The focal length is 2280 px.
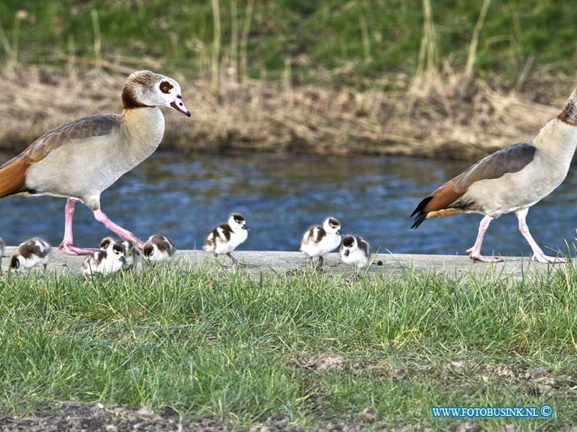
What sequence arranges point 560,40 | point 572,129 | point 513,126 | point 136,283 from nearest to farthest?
point 136,283 < point 572,129 < point 513,126 < point 560,40

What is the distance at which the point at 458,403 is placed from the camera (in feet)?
39.0

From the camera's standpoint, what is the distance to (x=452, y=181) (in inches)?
747

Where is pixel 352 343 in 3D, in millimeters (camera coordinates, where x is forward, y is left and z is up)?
(13615, -382, -760)

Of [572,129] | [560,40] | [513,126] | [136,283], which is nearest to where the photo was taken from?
[136,283]

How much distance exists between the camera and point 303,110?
142 feet

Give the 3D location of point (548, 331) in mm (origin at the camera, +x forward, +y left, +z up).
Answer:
(13593, -1547, -687)

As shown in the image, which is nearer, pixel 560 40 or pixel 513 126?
pixel 513 126

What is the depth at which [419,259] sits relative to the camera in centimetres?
1835

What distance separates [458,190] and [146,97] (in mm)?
3141

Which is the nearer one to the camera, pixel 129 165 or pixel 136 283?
pixel 136 283

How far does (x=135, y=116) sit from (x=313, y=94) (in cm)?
2429

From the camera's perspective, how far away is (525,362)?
13.1 meters

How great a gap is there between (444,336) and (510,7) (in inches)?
1458

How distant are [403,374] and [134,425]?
1.93 meters

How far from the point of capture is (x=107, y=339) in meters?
13.8

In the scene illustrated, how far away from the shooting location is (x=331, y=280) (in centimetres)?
1548

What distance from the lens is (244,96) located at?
144 feet

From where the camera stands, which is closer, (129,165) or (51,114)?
(129,165)

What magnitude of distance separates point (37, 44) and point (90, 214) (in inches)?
601

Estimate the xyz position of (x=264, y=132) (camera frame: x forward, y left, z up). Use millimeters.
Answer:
(43410, 463, 1590)

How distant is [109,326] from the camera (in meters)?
14.1

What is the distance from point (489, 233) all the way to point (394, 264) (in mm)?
16556
